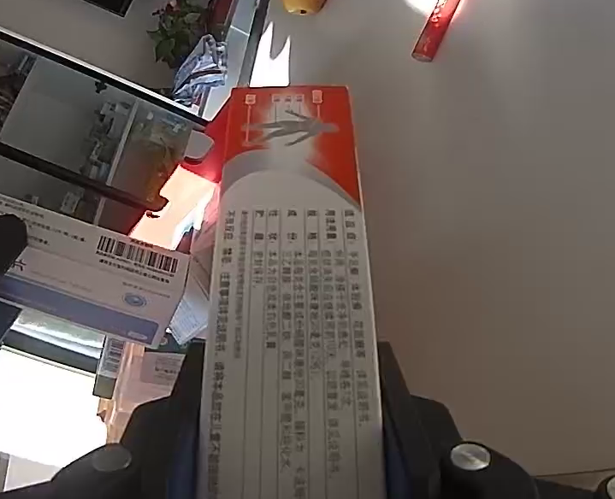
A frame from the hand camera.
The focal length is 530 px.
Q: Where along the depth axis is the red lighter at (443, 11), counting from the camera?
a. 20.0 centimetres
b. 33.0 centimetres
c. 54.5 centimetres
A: b
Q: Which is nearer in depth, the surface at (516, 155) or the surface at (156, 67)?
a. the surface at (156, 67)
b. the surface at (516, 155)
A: b
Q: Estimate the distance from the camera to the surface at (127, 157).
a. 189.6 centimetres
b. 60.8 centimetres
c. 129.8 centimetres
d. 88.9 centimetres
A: a
